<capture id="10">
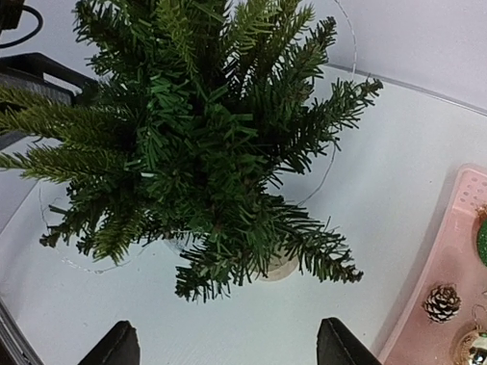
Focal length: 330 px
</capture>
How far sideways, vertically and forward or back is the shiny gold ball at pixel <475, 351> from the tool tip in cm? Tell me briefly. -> You'd move 25.7 centimetres right, 18.8 centimetres down and 7.0 centimetres forward.
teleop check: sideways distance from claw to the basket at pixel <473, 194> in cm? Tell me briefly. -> Roughly 30.2 centimetres right.
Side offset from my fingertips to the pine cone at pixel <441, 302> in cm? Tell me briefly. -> About 23.0 centimetres right, I think.
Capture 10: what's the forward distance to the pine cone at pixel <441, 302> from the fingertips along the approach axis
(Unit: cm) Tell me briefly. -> Close to 13.1 centimetres.
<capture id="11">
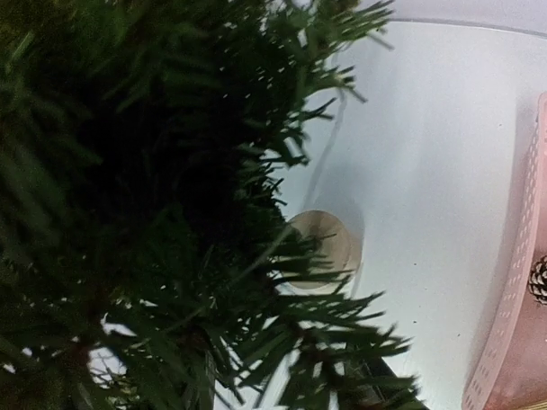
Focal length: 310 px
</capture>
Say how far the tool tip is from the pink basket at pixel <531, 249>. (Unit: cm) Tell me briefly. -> Around 18.8 centimetres to the pink basket at pixel <531, 249>.
